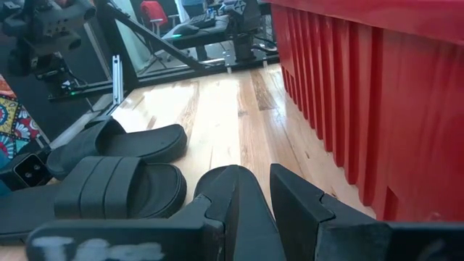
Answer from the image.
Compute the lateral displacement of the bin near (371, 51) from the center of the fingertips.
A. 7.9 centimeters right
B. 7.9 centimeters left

A

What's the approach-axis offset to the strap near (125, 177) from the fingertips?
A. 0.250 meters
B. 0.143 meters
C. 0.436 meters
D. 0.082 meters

B

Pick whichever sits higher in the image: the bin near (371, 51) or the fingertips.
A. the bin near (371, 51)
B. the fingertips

A

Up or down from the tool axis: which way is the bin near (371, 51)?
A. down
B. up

B

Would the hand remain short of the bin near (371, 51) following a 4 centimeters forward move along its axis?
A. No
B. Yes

B

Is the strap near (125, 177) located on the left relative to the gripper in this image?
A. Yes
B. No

A

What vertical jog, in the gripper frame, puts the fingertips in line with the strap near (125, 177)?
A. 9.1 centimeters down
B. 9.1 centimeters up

A

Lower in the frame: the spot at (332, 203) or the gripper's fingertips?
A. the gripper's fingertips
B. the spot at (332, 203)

B

